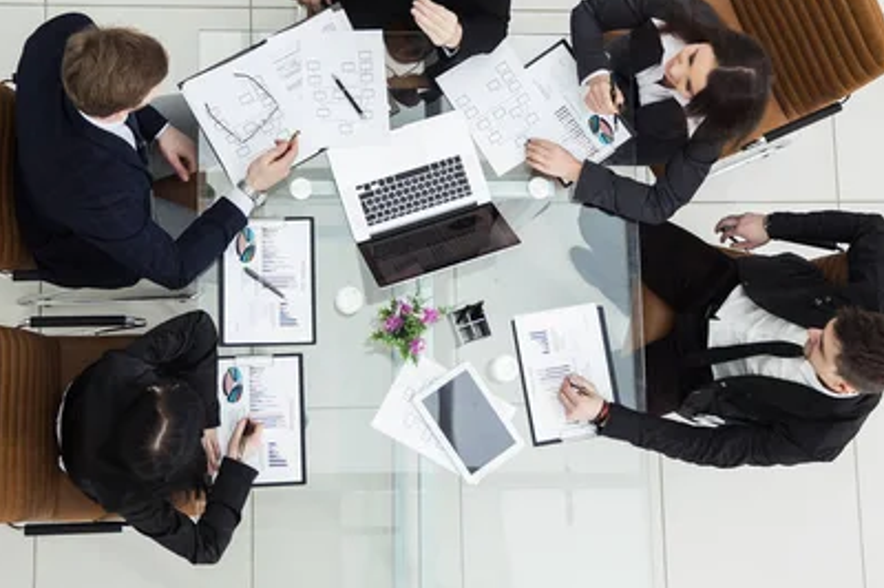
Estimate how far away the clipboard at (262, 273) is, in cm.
245.5
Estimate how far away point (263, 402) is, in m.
2.434
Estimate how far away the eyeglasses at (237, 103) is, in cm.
250.0
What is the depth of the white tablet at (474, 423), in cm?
247.9
